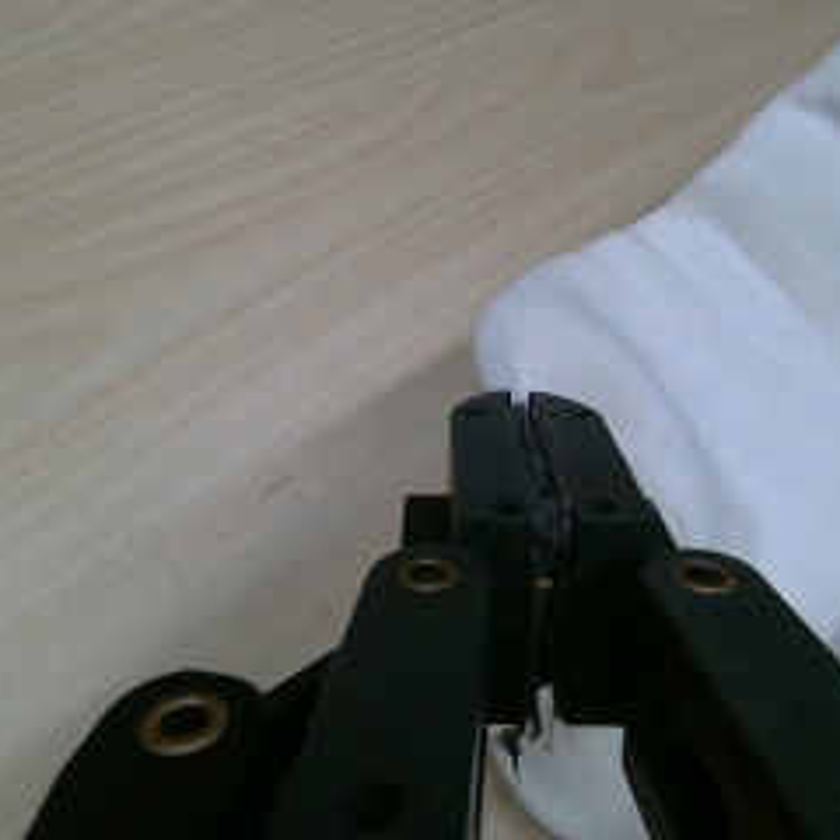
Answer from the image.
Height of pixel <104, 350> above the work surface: 0 cm
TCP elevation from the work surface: 6 cm
